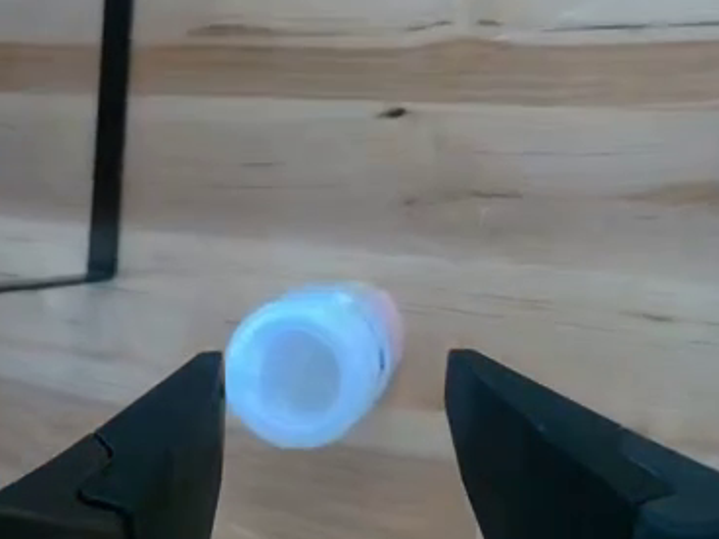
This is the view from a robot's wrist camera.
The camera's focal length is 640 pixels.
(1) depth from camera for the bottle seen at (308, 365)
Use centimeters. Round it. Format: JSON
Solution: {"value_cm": 13}
